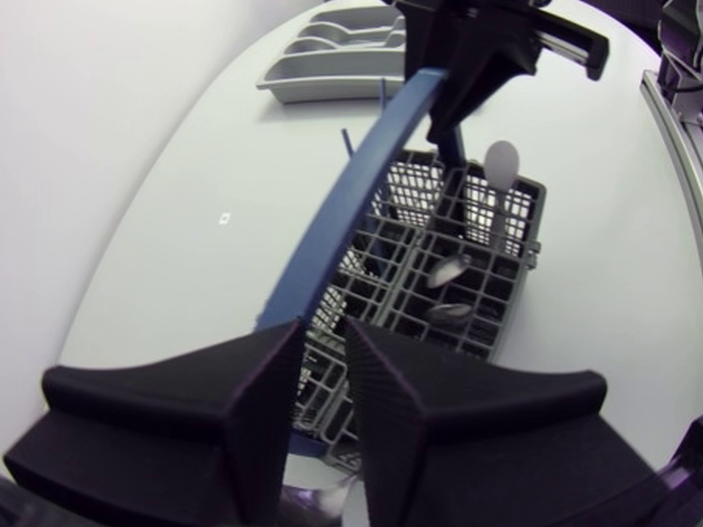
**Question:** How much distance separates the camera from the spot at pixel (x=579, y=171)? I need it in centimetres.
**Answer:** 34.2

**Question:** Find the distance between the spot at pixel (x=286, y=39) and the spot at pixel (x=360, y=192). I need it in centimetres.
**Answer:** 77.7

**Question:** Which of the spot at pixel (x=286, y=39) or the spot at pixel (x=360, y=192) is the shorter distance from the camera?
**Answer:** spot at pixel (x=360, y=192)

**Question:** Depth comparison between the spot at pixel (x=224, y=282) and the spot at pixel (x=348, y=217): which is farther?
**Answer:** spot at pixel (x=224, y=282)

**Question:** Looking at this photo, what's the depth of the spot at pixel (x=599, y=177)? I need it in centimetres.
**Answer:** 33.1

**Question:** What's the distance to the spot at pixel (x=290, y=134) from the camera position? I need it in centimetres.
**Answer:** 51.0

